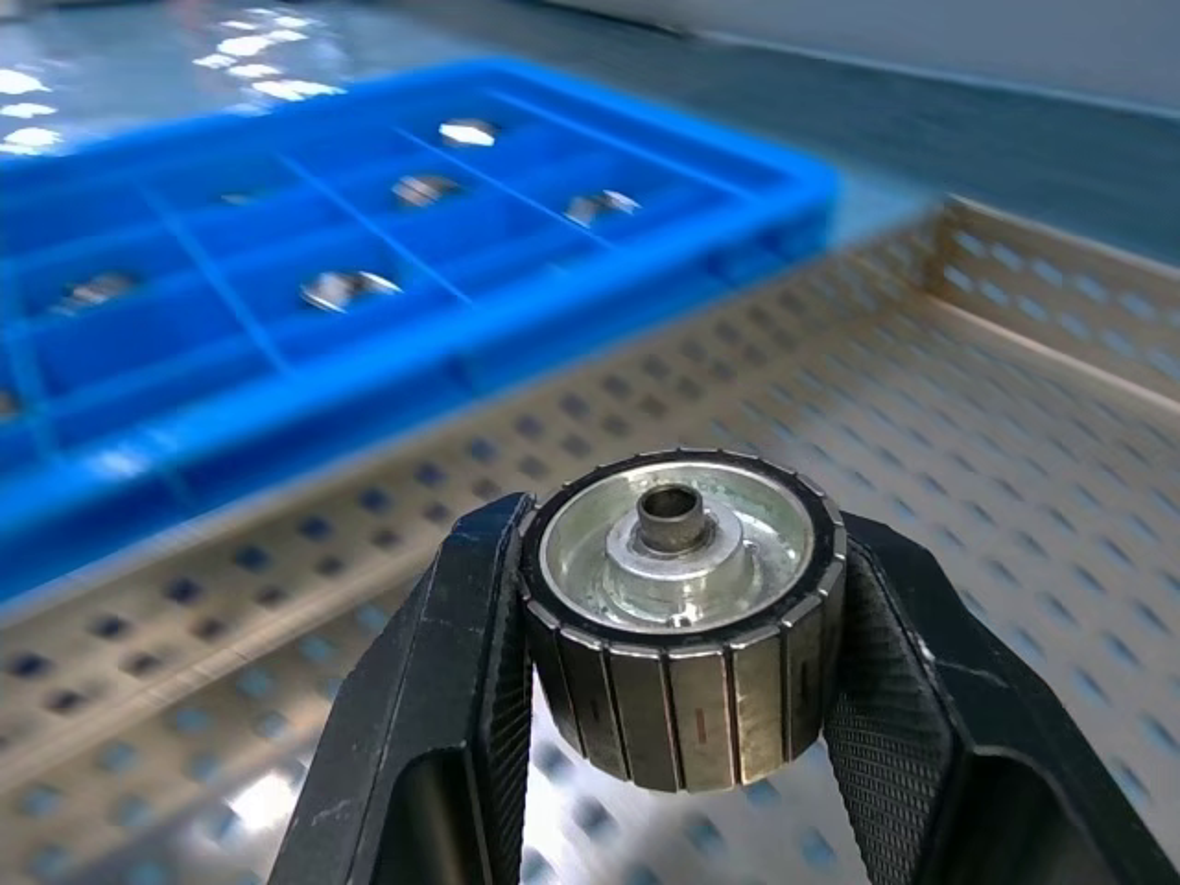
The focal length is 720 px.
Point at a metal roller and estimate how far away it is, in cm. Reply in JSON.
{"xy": [683, 585], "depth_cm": 7.2}
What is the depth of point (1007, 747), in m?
0.055
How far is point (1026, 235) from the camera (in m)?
0.261
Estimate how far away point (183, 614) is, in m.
0.158
